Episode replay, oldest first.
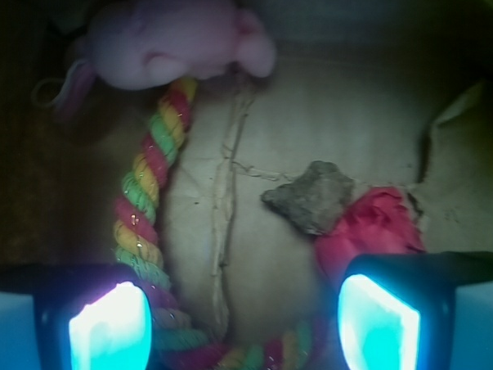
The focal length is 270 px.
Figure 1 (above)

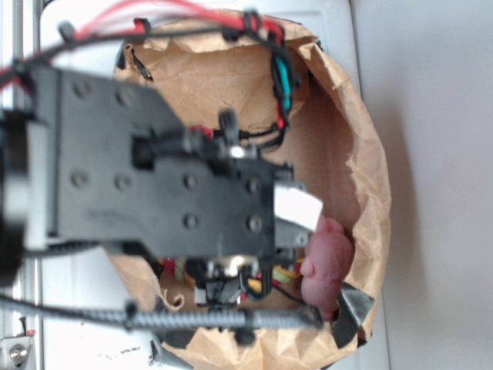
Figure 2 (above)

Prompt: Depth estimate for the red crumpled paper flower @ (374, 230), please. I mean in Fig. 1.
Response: The range from the camera to the red crumpled paper flower @ (374, 230) is 12 centimeters.

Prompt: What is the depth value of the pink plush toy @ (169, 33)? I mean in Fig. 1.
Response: In camera coordinates, the pink plush toy @ (169, 33) has a depth of 11 centimeters.

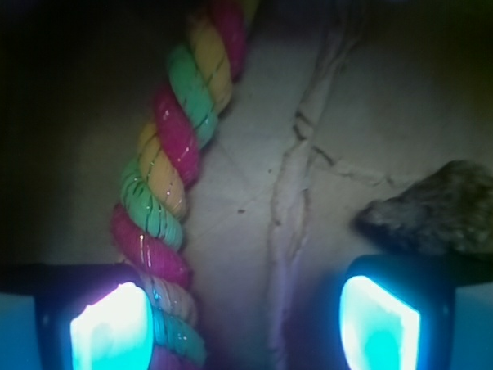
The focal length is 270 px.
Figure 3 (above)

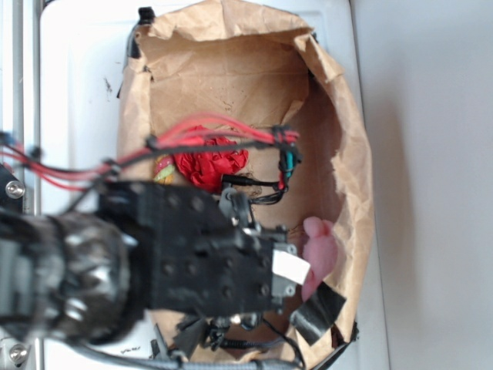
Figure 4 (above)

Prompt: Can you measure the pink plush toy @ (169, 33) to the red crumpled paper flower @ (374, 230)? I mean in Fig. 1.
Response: The straight-line distance between the pink plush toy @ (169, 33) and the red crumpled paper flower @ (374, 230) is 12 centimeters.

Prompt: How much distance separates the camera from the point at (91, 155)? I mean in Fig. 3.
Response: Seen from the camera, the point at (91, 155) lies at a depth of 10 centimeters.

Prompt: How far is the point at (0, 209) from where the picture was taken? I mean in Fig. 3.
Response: Along the camera's viewing axis, the point at (0, 209) is 9 centimeters out.

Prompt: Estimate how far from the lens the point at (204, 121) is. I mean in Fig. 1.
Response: The point at (204, 121) appears at a camera distance of 15 centimeters.

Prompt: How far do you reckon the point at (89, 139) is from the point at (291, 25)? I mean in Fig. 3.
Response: The real-world distance between the point at (89, 139) and the point at (291, 25) is approximately 9 centimeters.

